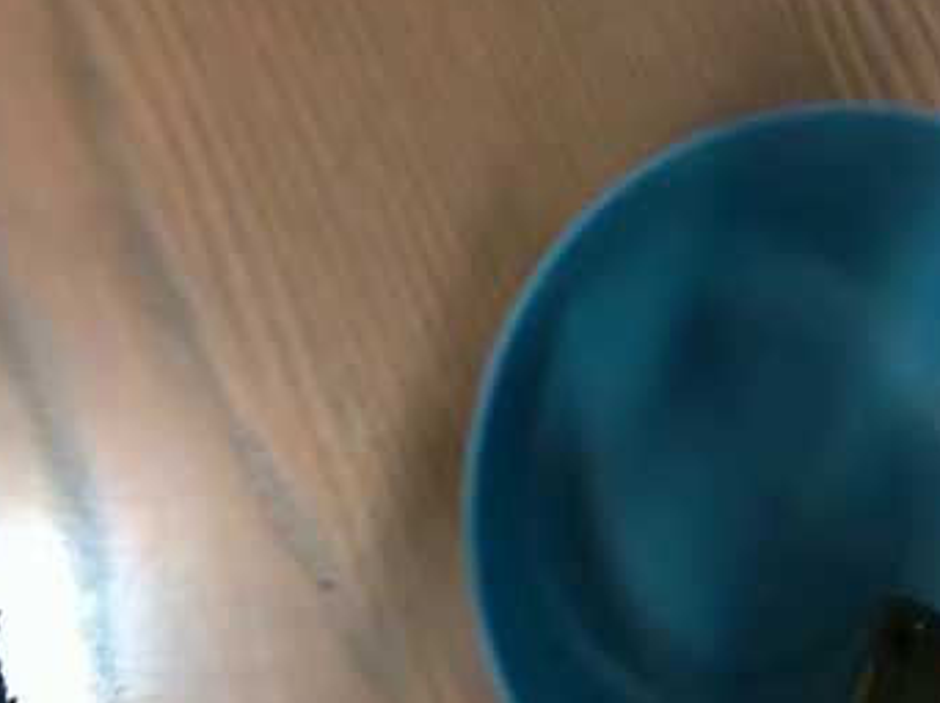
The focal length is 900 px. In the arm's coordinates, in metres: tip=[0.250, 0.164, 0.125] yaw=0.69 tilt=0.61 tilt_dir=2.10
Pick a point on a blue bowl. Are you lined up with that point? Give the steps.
Blue bowl: pixel (861, 387)
Spot straight below the gripper: (347, 539)
Offset right in the picture ~ 0.140 m
Offset up in the picture ~ 0.041 m
Picture right, in the arm's axes = (cos(yaw), sin(yaw)) = (cos(0.69), sin(0.69)) = (0.771, 0.637)
Picture up, in the arm's axes = (-sin(yaw), cos(yaw)) = (-0.637, 0.771)
Move = offset right * picture right + offset up * picture up = 0.140 * (0.771, 0.637) + 0.041 * (-0.637, 0.771) = (0.082, 0.121) m
Target = tip + move = (0.250, 0.164) + (0.082, 0.121) = (0.332, 0.285) m
Distance to move = sqrt(0.082**2 + 0.121**2) = 0.146 m
Lined up (within 0.02 m)? 0.146 >= 0.02, so no
